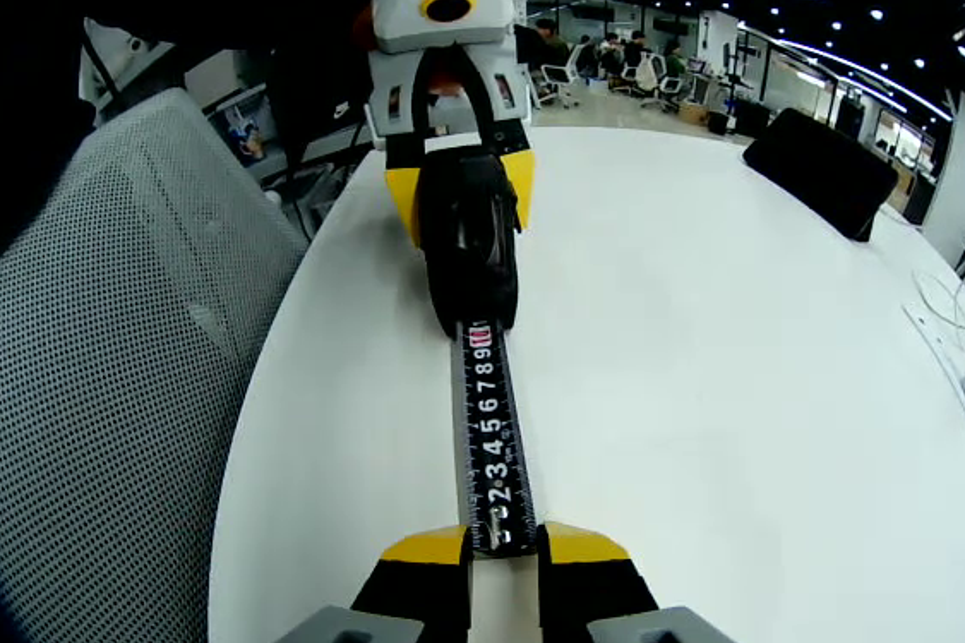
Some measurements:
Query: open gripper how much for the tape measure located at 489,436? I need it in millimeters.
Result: 24 millimeters
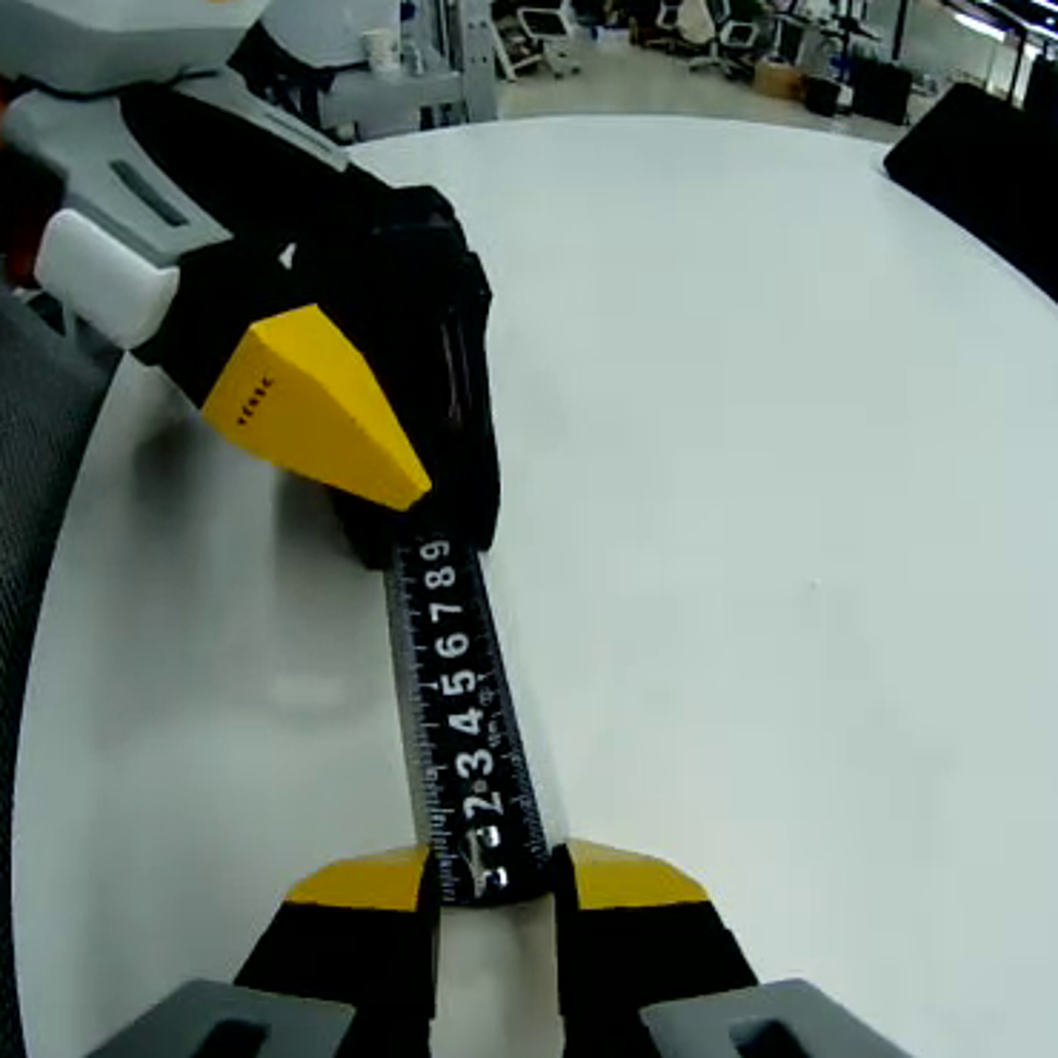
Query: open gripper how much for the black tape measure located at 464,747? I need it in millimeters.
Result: 24 millimeters
